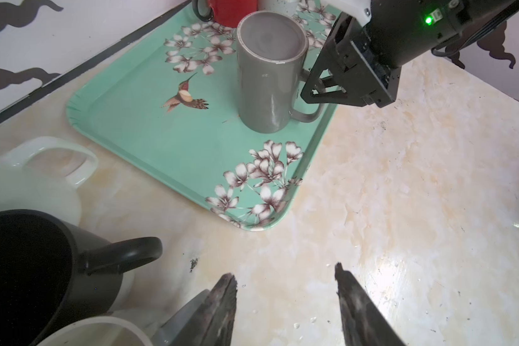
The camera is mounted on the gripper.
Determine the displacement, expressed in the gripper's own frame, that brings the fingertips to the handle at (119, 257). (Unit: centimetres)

left by 12 centimetres, down by 3 centimetres, forward by 5 centimetres

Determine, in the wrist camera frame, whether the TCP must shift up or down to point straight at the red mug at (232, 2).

up

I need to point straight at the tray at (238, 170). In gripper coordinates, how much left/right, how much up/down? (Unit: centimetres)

left by 6 centimetres, down by 4 centimetres

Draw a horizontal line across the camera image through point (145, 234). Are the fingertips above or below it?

below

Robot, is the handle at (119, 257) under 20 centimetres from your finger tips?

yep

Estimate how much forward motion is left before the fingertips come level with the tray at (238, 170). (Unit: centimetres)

19 centimetres

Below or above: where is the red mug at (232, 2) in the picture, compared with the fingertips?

above

